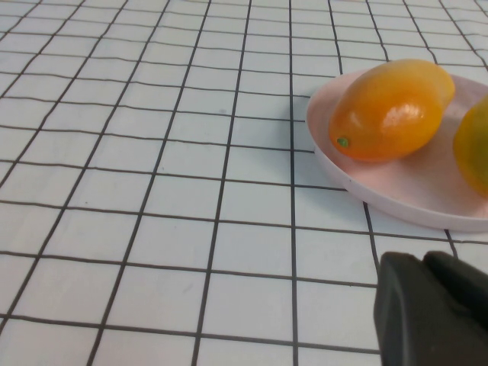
Camera distance of the orange mango at (393, 111), in m?
0.294

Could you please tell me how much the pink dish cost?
I'm sorry, but I can't tell the price of the dish from a photo.

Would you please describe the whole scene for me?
A pale pink dish holding orange and yellow fruit-like items sits at the right side of a white surface marked with a grid of dark lines. A dark object, probably part of the gripper, is visible in the bottom right corner. The rest of the surface in view is empty.

Set the gripper width for the orange mango at (393, 111): how wide is it, in m?
0.066

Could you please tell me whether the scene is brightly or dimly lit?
It is brightly lit.

